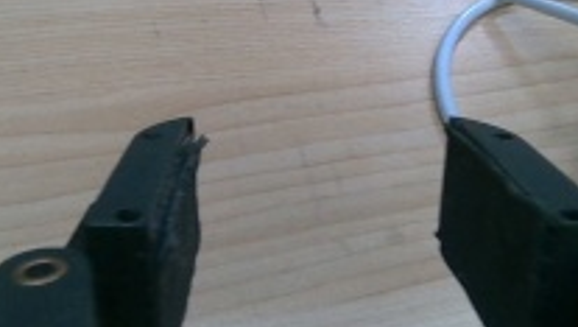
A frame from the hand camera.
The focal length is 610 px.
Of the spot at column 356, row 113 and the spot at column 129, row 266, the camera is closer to the spot at column 129, row 266.
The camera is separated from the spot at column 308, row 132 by 20.4 centimetres.
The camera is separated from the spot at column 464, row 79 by 22.6 centimetres.
